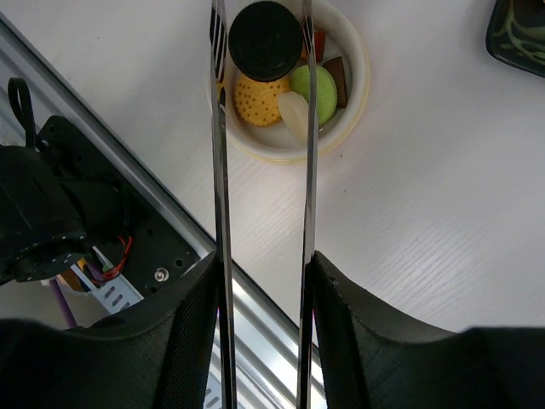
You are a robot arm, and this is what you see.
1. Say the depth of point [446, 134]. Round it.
10 in
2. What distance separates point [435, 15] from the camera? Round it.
10 in
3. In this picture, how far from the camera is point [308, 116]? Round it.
9 in
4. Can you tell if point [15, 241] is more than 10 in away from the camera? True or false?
False
